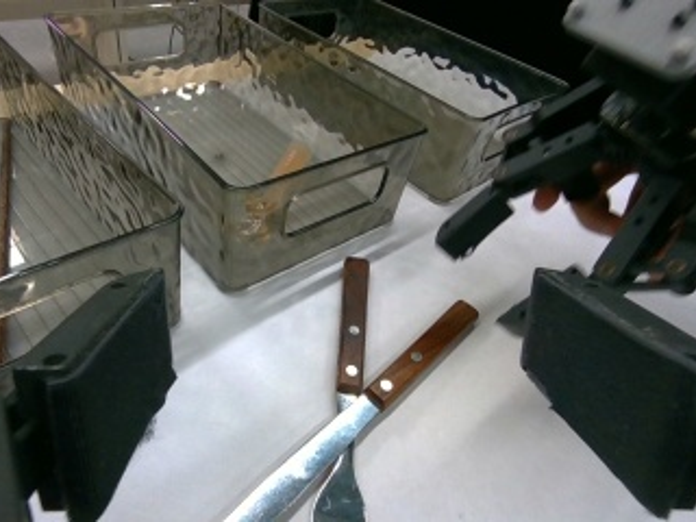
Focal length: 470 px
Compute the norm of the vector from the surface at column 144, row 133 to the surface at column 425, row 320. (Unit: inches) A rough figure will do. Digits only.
8
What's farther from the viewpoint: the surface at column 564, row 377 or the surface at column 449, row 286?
surface at column 449, row 286
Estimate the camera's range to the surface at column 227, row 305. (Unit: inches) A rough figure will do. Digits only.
11
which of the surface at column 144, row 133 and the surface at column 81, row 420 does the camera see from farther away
surface at column 144, row 133
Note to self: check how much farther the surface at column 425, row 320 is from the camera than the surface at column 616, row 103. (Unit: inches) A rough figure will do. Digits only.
3
